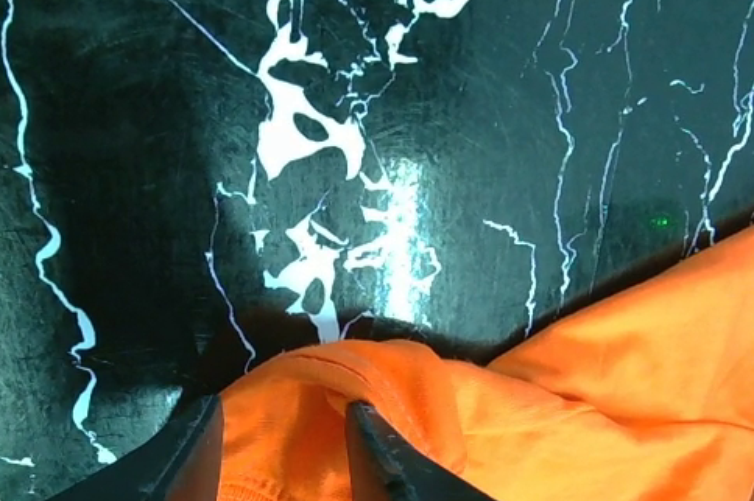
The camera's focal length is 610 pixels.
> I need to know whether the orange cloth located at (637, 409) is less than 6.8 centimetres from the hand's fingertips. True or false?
false
